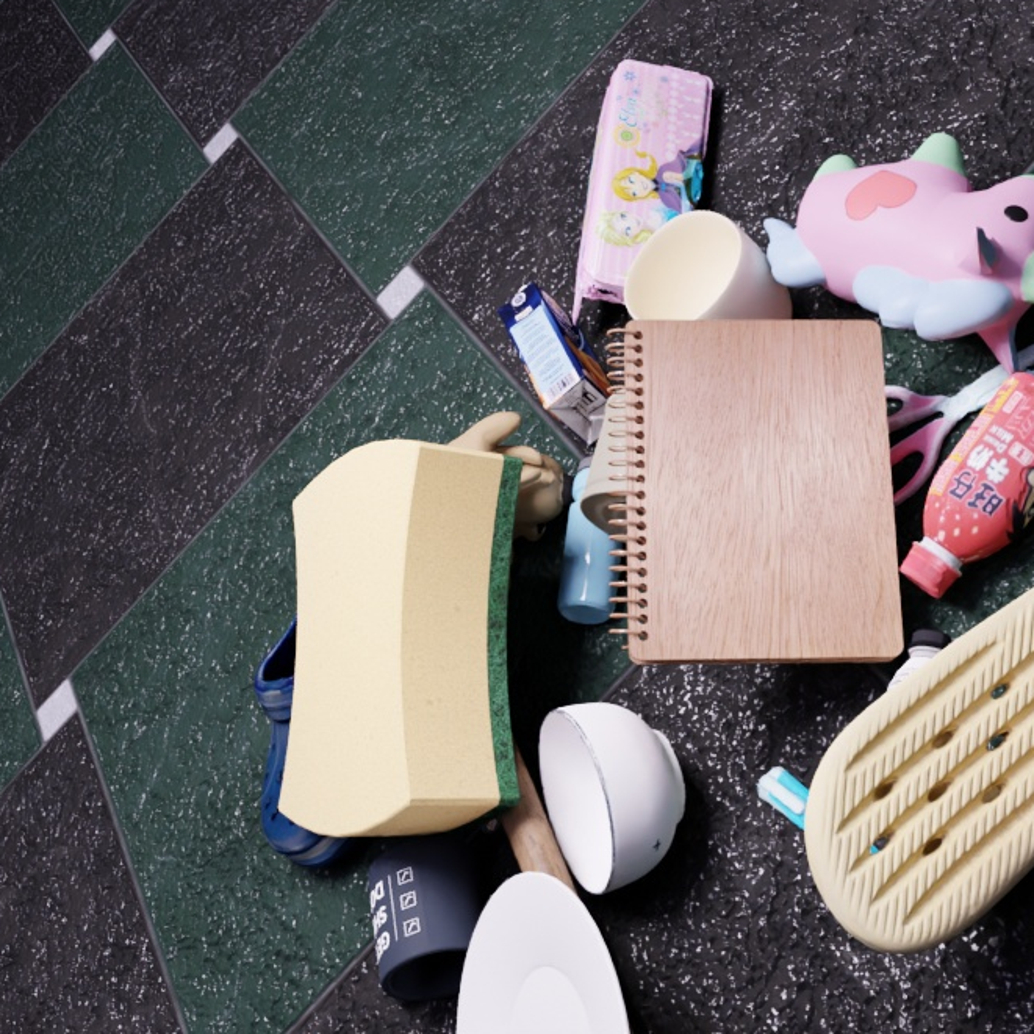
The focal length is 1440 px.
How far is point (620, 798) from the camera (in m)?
0.846
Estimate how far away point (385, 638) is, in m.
0.909
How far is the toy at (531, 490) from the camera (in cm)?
105.9
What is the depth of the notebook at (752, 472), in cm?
86.0
